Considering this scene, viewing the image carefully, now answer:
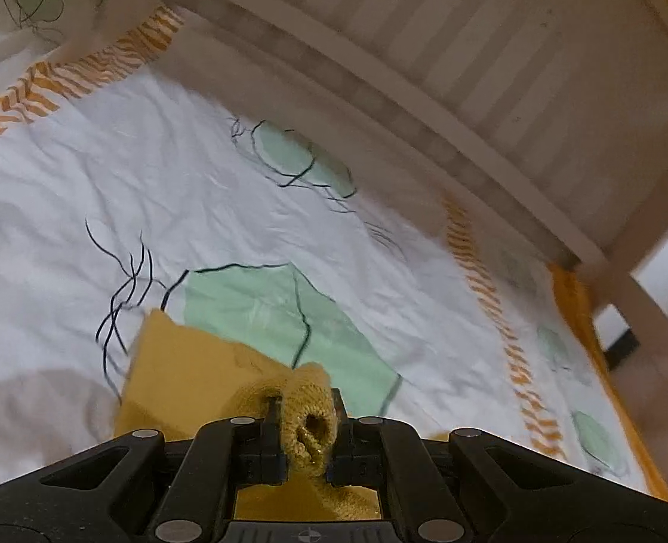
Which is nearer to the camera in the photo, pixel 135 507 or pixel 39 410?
pixel 135 507

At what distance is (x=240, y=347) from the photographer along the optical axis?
0.359 m

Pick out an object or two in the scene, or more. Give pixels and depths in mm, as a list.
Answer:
- duvet (33, 258): 278 mm

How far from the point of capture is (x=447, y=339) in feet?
1.946

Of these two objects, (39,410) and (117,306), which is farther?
(117,306)

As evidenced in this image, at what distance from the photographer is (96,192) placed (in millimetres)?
384

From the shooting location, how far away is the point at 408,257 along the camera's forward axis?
29.09 inches

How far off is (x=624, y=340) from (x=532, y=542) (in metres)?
1.265

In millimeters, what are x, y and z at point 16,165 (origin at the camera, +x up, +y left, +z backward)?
(107, 298, -335)

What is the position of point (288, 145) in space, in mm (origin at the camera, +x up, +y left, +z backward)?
(230, 80, -787)

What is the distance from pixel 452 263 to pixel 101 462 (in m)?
0.789

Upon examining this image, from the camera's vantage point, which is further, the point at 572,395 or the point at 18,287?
the point at 572,395

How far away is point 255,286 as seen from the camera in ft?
1.450

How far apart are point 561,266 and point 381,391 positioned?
1080 mm

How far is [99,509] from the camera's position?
5.8 centimetres

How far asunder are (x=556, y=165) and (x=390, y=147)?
1.663 feet

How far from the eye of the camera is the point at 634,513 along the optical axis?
0.056m

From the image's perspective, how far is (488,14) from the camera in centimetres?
96.1
